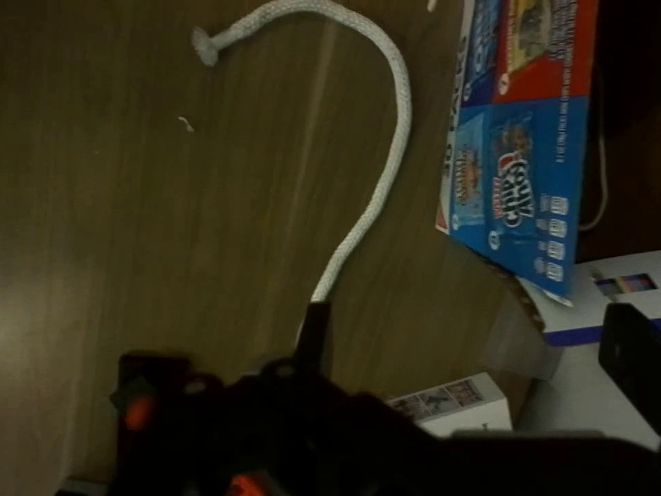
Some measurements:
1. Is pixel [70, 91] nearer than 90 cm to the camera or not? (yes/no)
Yes.
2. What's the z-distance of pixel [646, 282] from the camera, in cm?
Approximately 33.4 cm.
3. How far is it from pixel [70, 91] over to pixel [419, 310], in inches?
Approximately 15.4 in.
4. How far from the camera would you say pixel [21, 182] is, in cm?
Approximately 47.8 cm.
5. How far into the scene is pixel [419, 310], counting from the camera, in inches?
Approximately 21.5 in.
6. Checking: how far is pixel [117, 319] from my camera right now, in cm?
Approximately 51.9 cm.
